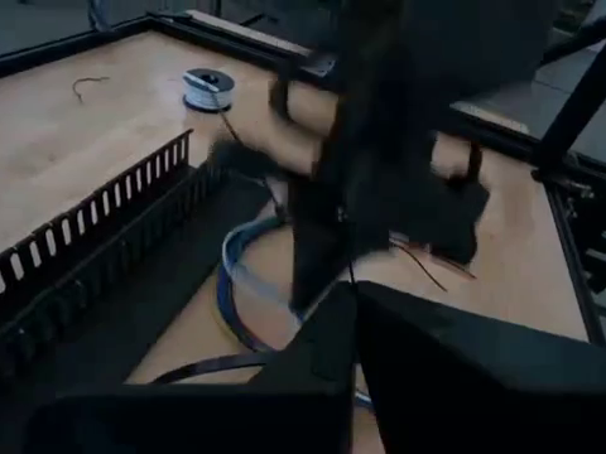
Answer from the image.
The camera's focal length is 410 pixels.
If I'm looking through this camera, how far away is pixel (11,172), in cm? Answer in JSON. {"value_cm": 38.8}
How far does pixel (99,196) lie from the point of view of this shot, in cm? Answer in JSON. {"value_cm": 32.8}
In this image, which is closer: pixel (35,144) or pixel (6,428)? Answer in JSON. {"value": "pixel (6,428)"}
